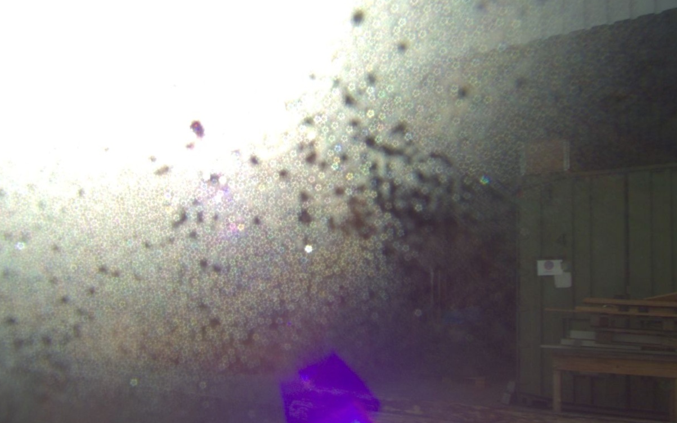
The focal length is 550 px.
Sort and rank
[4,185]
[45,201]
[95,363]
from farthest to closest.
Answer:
[45,201] → [4,185] → [95,363]

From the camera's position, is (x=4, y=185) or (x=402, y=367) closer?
(x=402, y=367)

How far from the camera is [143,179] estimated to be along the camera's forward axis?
17.5 m

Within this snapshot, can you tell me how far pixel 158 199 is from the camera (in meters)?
19.9

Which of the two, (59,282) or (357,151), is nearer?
(357,151)

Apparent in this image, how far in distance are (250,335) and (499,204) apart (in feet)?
38.9

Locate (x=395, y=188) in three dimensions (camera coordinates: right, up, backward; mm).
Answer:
(1666, 652, -17356)

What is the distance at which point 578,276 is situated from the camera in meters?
7.34

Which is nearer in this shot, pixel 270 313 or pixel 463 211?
pixel 270 313

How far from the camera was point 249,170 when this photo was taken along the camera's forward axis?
53.4ft

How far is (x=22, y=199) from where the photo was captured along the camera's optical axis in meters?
21.0

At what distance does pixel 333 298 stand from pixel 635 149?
8019 mm

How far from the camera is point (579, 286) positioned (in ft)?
24.1

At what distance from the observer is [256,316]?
29.4 ft

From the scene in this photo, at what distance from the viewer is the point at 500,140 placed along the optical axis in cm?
1350

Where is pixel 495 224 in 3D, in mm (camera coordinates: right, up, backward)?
(5366, -466, -20247)

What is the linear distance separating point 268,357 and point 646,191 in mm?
6094

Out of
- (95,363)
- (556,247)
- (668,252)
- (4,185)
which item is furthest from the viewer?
(4,185)

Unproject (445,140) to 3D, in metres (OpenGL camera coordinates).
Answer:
(2.43, 1.55, -13.60)

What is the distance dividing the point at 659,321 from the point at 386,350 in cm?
524

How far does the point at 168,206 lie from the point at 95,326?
908cm

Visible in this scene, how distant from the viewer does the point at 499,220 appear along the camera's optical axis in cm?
2015

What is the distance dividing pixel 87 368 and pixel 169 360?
147cm
